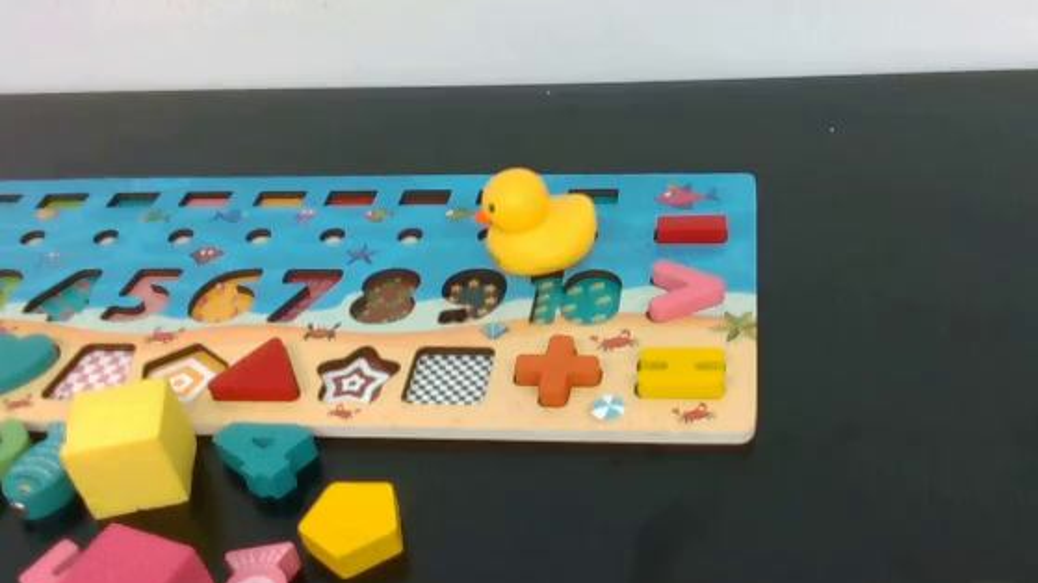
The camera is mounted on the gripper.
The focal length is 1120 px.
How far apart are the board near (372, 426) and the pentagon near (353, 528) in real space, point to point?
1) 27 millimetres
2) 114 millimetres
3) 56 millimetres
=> 3) 56 millimetres
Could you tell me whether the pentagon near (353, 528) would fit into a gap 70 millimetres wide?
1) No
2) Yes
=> 2) Yes
